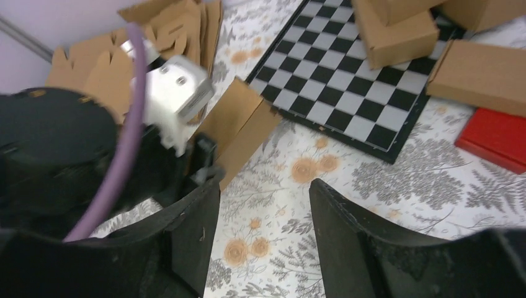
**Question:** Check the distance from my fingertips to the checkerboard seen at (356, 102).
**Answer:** 34.3 centimetres

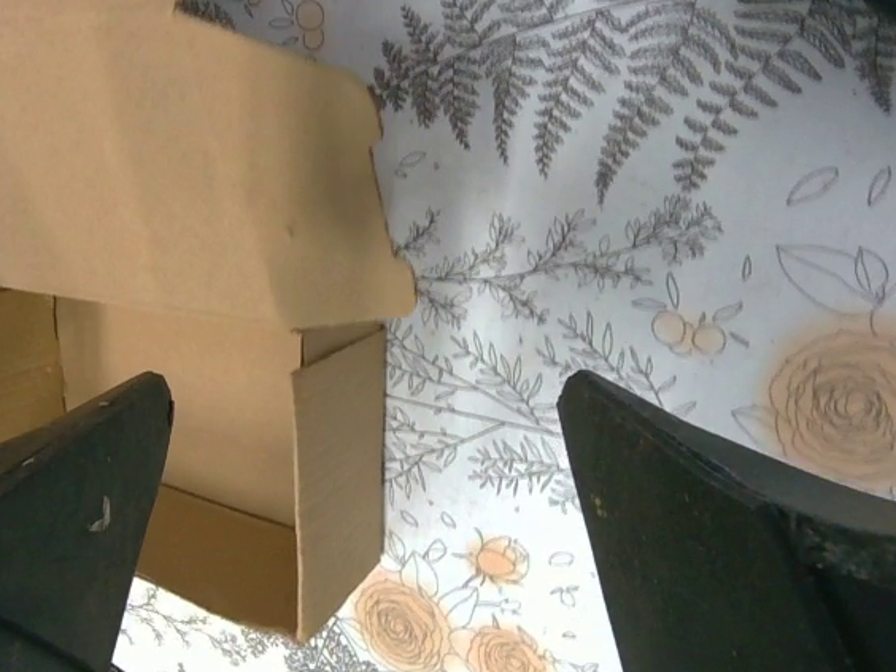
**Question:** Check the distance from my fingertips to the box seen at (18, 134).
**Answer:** 12.6 centimetres

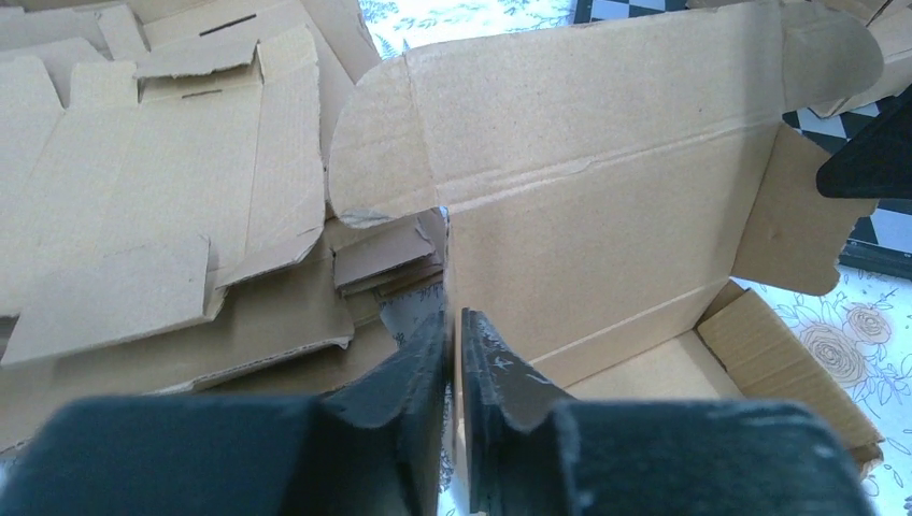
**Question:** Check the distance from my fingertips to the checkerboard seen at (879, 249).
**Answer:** 33.0 centimetres

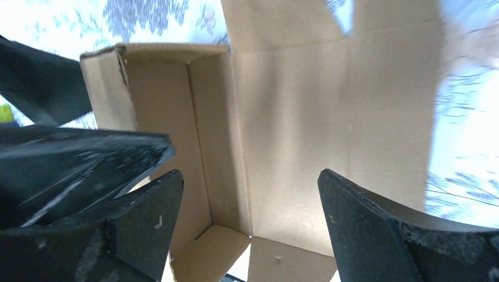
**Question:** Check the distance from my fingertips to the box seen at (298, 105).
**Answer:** 7.4 centimetres

